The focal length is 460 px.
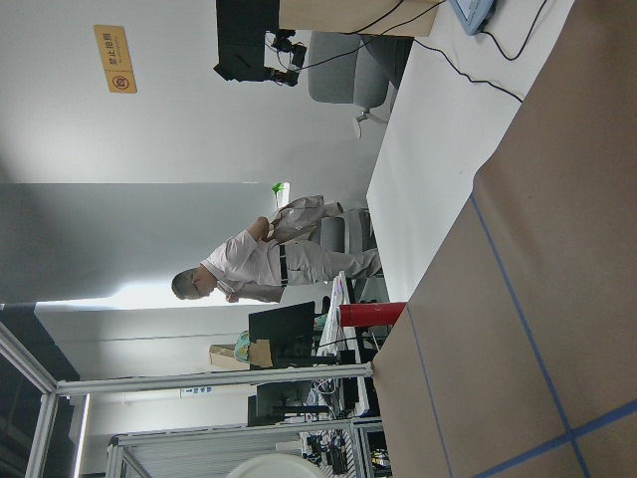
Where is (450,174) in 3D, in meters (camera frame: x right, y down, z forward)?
(0.314, -0.151, 1.105)

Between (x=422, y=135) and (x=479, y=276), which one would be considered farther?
(x=422, y=135)

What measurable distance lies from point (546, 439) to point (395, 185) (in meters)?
0.984

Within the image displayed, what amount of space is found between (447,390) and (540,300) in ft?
1.204

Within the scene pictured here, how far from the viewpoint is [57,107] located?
2745 millimetres

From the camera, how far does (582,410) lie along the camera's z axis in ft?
1.792

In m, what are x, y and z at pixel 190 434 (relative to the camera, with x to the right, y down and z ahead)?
(-0.528, 0.807, 1.883)

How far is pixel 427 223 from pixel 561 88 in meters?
0.690

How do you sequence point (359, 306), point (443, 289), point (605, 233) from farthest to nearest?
point (359, 306)
point (443, 289)
point (605, 233)

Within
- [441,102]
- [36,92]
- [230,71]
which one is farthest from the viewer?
[36,92]

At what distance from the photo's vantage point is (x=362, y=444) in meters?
1.866

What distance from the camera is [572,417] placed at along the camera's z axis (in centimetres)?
56.4

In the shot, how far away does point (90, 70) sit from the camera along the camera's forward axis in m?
2.590

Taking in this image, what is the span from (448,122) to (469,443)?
709mm

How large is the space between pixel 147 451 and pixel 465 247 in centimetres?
169.1

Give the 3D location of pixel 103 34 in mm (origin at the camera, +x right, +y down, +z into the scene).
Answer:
(-1152, -1080, 2441)

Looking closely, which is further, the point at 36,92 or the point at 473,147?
the point at 36,92

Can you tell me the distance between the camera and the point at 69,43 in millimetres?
2457

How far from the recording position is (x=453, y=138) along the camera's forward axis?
1.090 metres

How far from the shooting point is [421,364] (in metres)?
1.040

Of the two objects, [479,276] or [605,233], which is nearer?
[605,233]

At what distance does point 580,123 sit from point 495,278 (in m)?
0.276

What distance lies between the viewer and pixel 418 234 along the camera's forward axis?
4.291 ft
